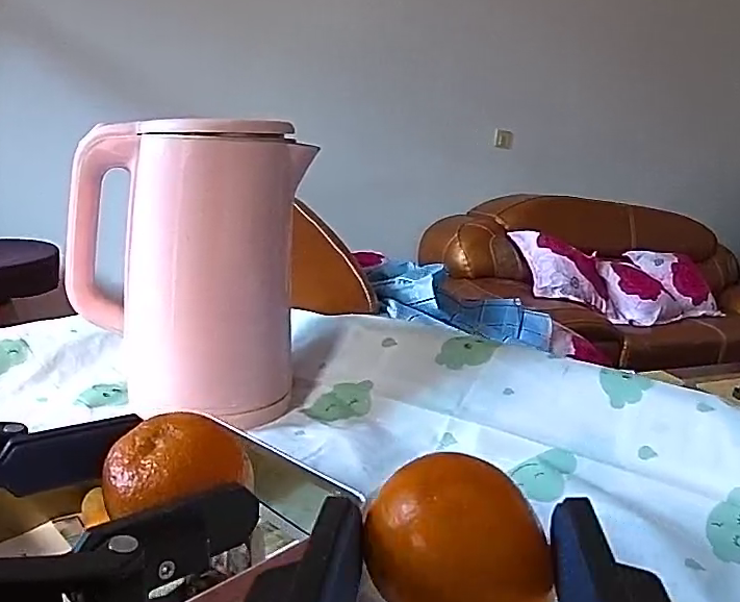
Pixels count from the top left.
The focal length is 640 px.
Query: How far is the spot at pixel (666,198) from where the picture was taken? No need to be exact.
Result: 3.5 m
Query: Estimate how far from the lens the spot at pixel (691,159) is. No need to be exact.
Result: 3.6 m
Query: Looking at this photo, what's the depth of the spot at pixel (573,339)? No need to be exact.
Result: 1.7 m
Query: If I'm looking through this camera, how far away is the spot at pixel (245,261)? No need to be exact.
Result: 0.5 m
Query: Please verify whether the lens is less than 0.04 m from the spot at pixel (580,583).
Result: no
